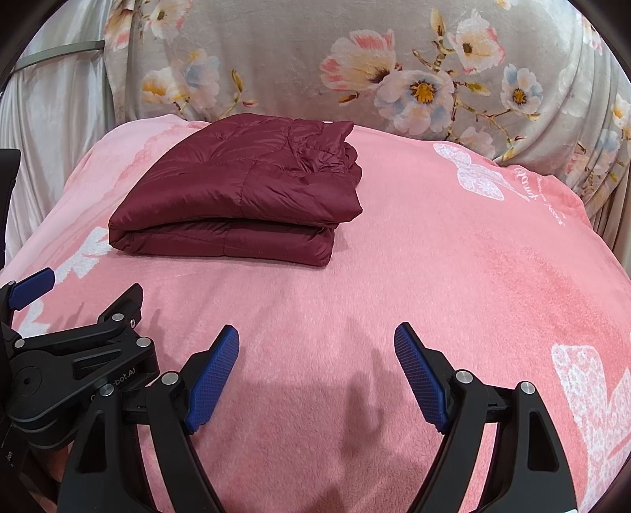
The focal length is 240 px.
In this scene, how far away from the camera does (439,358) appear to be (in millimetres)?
82

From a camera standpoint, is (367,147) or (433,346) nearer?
(433,346)

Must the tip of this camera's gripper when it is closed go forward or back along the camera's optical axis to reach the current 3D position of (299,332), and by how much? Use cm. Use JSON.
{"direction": "forward", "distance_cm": 3.1}

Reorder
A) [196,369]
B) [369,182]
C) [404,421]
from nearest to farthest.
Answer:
1. [196,369]
2. [404,421]
3. [369,182]

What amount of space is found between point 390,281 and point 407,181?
25.0 cm

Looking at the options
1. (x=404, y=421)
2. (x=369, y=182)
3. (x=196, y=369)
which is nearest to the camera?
(x=196, y=369)

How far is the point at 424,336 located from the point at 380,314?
3.7 cm

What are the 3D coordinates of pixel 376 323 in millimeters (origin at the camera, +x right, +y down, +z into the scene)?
(42, 41, 167)

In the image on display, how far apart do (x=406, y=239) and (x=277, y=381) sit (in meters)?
0.191

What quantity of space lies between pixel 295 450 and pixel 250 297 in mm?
115

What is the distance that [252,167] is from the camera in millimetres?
195

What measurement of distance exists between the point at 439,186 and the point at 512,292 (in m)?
0.243

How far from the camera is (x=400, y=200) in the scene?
319 millimetres

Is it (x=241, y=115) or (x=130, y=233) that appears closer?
(x=130, y=233)

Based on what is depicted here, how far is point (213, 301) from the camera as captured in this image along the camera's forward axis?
0.176 metres

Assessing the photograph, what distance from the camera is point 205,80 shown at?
472 mm

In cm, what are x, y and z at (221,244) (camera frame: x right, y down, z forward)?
(-8.3, -1.8, 20.3)

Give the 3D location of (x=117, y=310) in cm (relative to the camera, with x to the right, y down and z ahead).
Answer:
(-11.0, 2.5, 10.0)

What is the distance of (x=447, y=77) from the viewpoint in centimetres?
41.3

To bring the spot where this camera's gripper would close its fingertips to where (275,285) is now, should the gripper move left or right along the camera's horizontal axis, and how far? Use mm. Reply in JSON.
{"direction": "left", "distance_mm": 33}

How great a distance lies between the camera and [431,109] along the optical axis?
1.636 feet

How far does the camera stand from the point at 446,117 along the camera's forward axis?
508 mm

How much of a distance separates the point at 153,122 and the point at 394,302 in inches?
29.59

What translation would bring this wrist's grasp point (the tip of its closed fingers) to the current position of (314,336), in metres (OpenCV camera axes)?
(-0.003, 0.011, 0.029)

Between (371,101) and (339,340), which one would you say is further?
(371,101)

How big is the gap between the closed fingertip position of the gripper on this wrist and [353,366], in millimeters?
36

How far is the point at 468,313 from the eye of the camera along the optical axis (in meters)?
0.172
